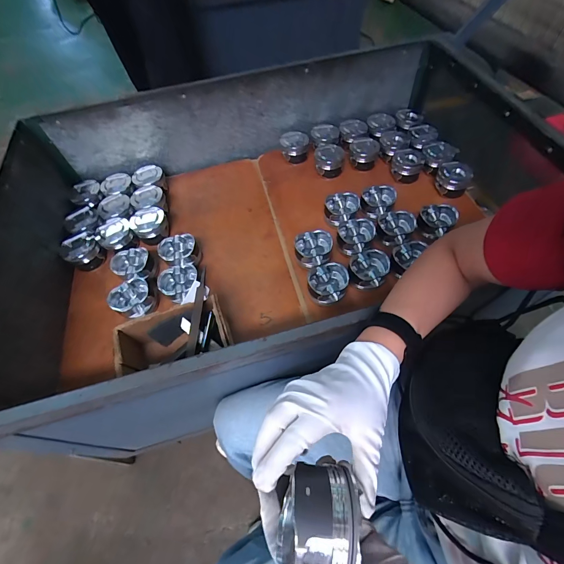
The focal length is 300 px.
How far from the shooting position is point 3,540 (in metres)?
0.861

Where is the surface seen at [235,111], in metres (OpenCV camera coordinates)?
(-0.122, -0.456, 0.835)

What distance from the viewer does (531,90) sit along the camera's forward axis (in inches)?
74.89

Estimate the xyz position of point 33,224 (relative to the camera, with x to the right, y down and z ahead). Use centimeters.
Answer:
(-53.6, -12.3, 68.8)

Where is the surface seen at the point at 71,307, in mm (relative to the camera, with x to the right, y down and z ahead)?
(-468, 58, 700)

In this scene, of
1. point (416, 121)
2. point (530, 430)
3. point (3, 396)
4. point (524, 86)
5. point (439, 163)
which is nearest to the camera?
point (530, 430)

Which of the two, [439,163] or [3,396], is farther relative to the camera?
[439,163]

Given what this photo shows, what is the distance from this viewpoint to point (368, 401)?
275mm

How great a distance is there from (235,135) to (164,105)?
18.9 cm

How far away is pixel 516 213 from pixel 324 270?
15.17 inches

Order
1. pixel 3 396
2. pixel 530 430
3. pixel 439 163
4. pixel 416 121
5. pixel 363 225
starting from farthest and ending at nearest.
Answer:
1. pixel 416 121
2. pixel 439 163
3. pixel 363 225
4. pixel 3 396
5. pixel 530 430

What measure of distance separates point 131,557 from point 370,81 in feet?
4.779

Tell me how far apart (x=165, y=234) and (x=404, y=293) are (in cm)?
62.8

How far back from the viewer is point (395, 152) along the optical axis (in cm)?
82.2

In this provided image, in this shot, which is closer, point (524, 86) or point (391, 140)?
point (391, 140)

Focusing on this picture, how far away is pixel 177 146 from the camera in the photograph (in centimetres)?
86.7

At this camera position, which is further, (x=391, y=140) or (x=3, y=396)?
(x=391, y=140)

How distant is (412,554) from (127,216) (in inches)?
34.04

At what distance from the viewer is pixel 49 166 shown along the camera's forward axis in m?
0.793

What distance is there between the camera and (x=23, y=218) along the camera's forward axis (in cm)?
66.7

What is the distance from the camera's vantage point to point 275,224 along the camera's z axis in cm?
78.3

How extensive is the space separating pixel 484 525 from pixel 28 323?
73.6 centimetres

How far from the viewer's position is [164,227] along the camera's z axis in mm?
786
